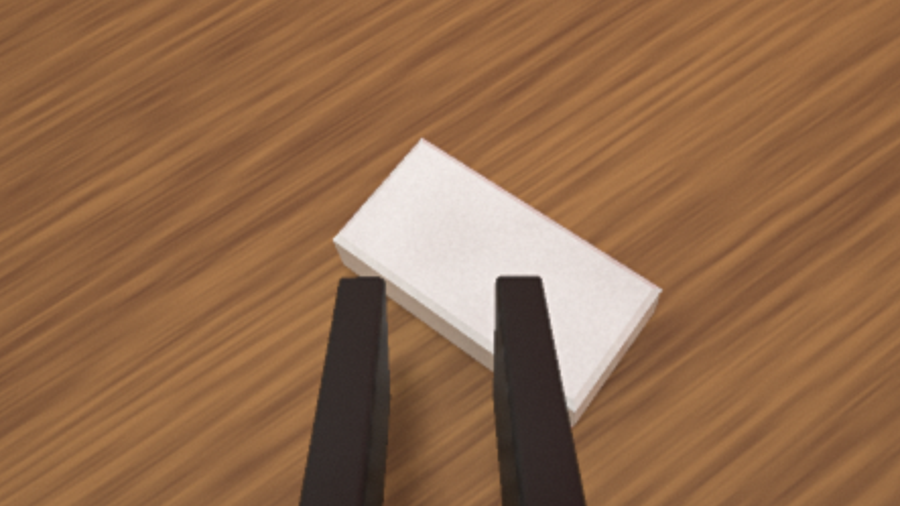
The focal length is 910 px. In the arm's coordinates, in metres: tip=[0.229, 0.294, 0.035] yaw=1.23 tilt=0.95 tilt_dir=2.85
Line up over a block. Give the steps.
Block: pixel (480, 238)
Spot straight below the gripper: (457, 402)
Error right in the picture ≈ 0.006 m
Error up in the picture ≈ 0.026 m
Picture right, in the arm's axes = (cos(yaw), sin(yaw)) = (cos(1.23), sin(1.23)) = (0.334, 0.942)
Picture up, in the arm's axes = (-sin(yaw), cos(yaw)) = (-0.942, 0.334)
Move = error right × picture right + error up × picture up = 0.006 × (0.334, 0.942) + 0.026 × (-0.942, 0.334) = (-0.022, 0.014) m
Target = tip + move = (0.229, 0.294) + (-0.022, 0.014) = (0.207, 0.308) m
Distance to move = √((-0.022)² + 0.014²) = 0.026 m
Lined up to begin with (within 0.02 m)? 0.026 ≥ 0.02, so no
